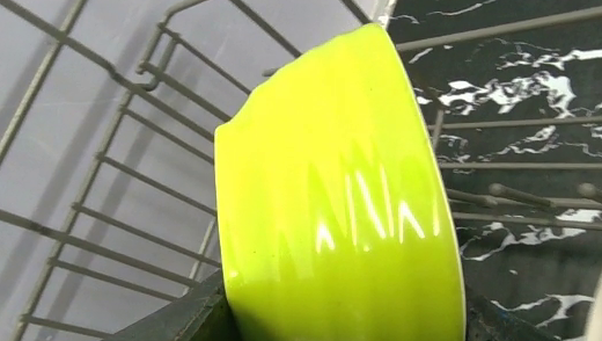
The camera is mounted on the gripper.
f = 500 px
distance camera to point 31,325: 26 cm.
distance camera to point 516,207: 27 cm.
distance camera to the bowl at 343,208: 9 cm.
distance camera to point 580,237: 24 cm.
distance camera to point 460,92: 33 cm.
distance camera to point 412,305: 9 cm.
